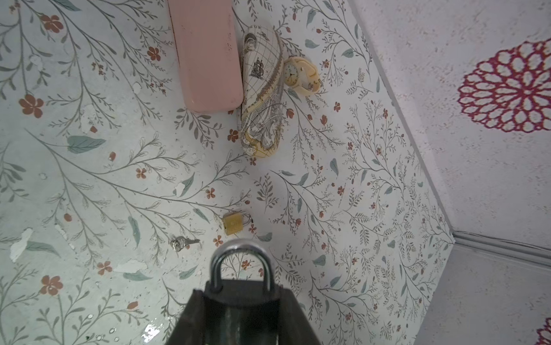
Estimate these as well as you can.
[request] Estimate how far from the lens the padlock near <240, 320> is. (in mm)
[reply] Looks like 78 millimeters.
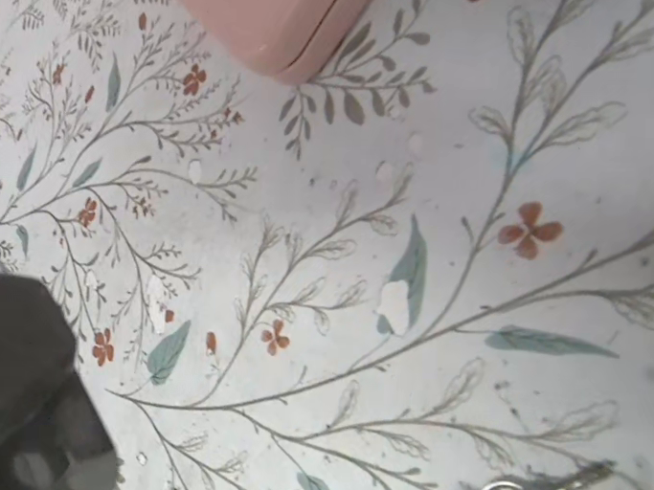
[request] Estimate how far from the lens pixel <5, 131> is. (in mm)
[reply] Looks like 426 millimeters.
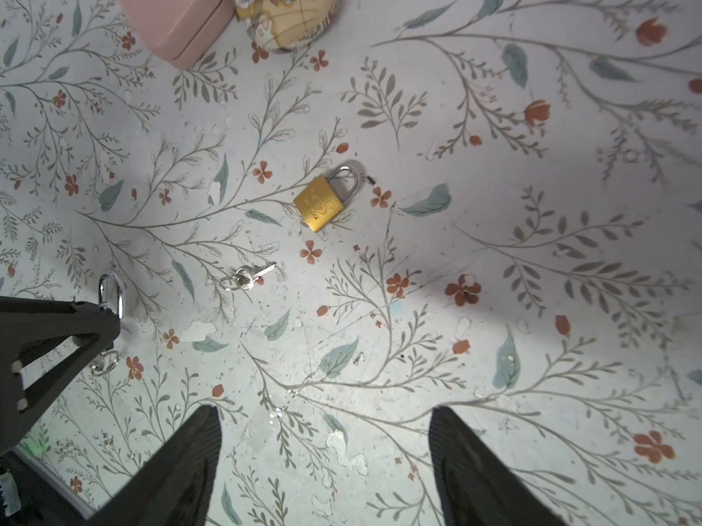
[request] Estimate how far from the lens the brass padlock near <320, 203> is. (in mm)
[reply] Looks like 177 millimeters.
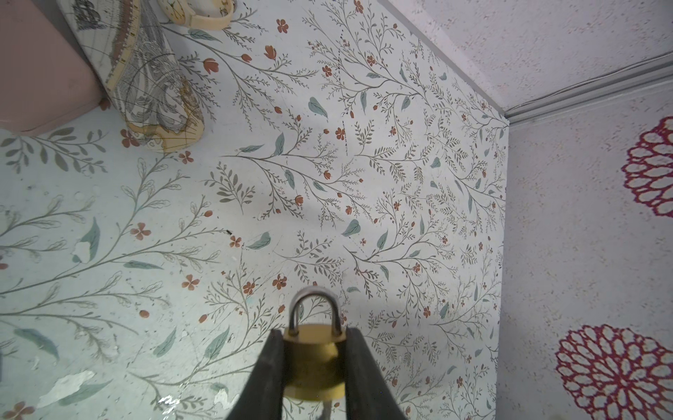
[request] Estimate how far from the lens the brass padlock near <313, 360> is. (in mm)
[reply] Looks like 75 millimeters.
